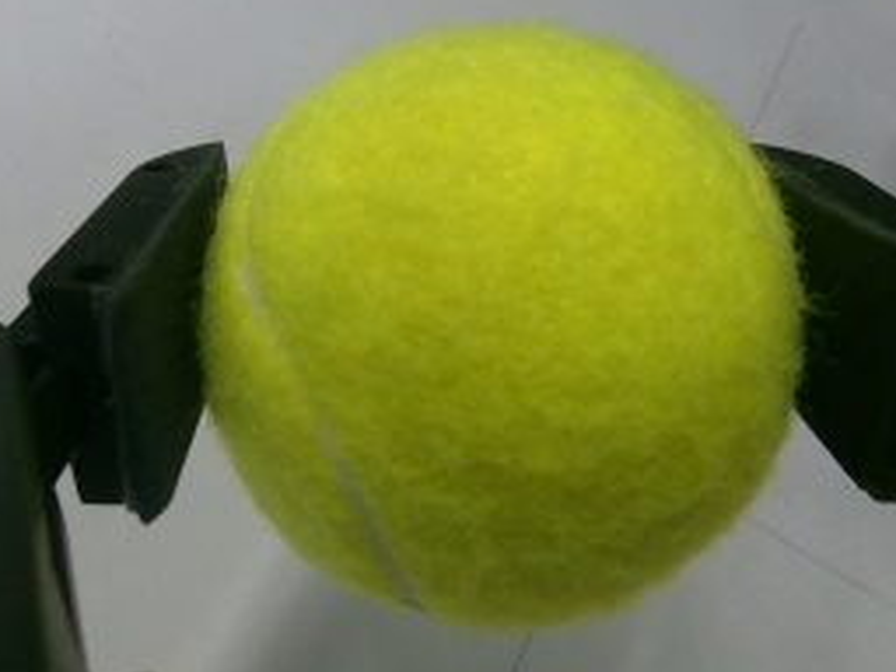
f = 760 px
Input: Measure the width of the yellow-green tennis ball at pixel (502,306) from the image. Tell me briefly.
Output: The yellow-green tennis ball at pixel (502,306) has a width of 7 centimetres.
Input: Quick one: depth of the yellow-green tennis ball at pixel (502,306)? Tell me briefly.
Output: Looking through the camera, the yellow-green tennis ball at pixel (502,306) is about 7 centimetres away.
